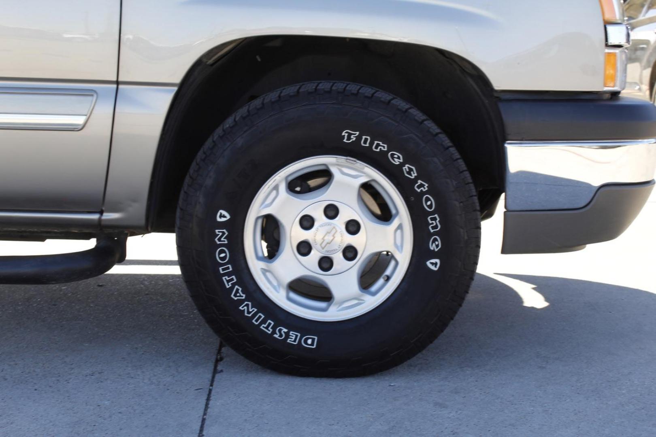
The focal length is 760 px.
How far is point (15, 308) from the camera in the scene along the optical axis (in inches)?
132

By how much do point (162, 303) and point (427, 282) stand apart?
1.41 metres

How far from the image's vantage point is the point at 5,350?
2893mm

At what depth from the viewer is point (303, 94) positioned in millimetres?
2514

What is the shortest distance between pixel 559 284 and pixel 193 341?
1.89m

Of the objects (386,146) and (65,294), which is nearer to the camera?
(386,146)

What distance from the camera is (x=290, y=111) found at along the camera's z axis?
2.50m

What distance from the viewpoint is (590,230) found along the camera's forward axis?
8.52 feet

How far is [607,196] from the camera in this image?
2568mm

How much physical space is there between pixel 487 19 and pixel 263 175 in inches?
34.8

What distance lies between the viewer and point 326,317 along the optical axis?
2607 mm

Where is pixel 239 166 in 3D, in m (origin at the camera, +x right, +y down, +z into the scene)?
(-0.29, -0.17, 2.50)

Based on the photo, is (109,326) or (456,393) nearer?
(456,393)

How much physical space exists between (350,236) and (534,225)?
62 centimetres

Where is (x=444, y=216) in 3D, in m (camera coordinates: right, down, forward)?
(0.39, -0.01, 2.53)

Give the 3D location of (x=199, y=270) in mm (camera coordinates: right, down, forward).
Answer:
(-430, 174, 2559)

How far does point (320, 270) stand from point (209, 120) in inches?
28.6

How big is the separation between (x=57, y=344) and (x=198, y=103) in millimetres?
1092

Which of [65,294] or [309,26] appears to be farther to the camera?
[65,294]

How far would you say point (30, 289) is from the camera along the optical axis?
11.9ft

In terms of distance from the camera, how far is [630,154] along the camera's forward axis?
102 inches
